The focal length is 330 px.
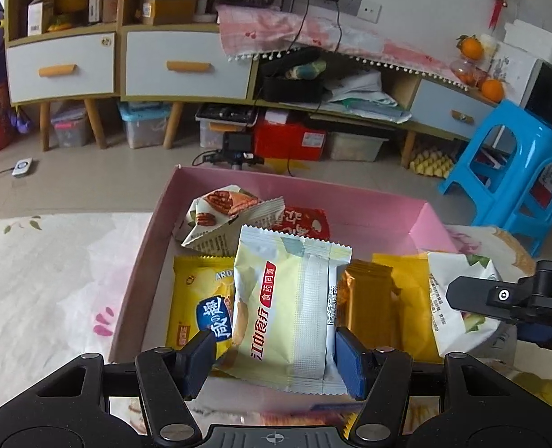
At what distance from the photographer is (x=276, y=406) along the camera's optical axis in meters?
0.16

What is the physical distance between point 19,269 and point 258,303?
0.22 meters

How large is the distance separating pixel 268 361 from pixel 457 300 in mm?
91

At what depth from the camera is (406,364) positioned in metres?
0.09

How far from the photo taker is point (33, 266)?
22.4cm

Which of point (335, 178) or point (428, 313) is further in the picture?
point (335, 178)

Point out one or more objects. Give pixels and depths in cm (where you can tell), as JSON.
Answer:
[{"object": "pink box", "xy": [321, 188], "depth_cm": 30.6}, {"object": "blue plastic stool", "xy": [514, 177], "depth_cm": 84.1}, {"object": "flowered cloth", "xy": [16, 283], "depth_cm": 20.6}, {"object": "white pecan kernel packet", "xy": [450, 328]}, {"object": "pale yellow biscuit packet", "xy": [281, 302], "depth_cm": 14.9}, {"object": "amber packet", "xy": [366, 302], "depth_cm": 22.4}]

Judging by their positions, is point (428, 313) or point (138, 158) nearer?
point (428, 313)

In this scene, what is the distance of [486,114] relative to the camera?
1.08 meters

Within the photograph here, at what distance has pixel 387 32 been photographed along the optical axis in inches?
43.46

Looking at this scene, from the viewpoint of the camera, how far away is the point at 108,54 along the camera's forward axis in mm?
760

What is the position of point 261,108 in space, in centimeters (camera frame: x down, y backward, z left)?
(-37.8, -104.6, 4.7)

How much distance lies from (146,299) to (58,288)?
0.274ft

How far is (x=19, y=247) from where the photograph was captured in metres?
0.23

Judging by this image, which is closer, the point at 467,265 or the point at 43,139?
the point at 467,265

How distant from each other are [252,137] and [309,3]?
58.9 centimetres

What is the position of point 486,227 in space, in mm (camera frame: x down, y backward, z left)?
(-1, -408, -299)

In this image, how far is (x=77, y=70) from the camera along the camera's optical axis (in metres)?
0.76
